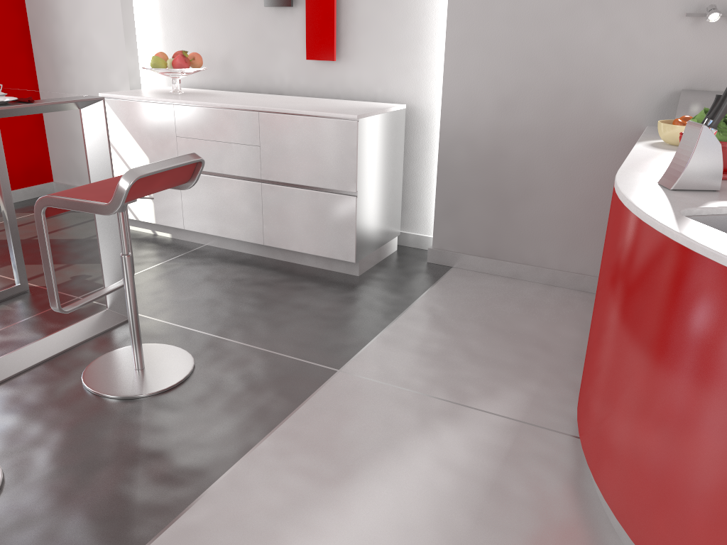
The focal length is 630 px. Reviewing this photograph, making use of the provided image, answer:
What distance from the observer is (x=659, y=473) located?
145 cm

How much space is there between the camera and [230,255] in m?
3.78

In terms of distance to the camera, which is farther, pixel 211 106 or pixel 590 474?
pixel 211 106

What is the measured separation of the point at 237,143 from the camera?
354 cm

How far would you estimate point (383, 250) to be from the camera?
375 cm

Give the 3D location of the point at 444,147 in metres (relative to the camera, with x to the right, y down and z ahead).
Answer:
(0.45, -0.69, 3.48)

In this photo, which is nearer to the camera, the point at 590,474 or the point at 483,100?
the point at 590,474

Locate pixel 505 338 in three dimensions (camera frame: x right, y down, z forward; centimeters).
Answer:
(64, 29, 282)

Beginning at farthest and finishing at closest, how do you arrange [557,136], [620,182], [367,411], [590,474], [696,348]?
1. [557,136]
2. [367,411]
3. [590,474]
4. [620,182]
5. [696,348]

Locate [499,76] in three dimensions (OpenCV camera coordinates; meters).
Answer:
(0.70, -1.01, 3.23)

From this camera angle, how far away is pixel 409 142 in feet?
12.4

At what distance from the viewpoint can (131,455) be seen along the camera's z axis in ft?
6.56

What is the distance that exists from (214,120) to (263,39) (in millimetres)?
816

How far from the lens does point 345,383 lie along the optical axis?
2432 mm

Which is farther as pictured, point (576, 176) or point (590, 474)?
point (576, 176)

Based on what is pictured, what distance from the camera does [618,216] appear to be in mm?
1715

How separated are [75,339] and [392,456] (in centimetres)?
151

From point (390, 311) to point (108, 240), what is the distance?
1.33 meters

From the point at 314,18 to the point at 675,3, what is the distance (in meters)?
1.96

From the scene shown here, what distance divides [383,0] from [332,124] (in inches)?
36.3

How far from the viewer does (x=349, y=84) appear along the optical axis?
3850 mm

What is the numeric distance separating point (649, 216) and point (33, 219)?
4149mm

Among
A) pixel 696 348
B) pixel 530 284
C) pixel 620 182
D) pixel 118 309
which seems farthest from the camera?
pixel 530 284
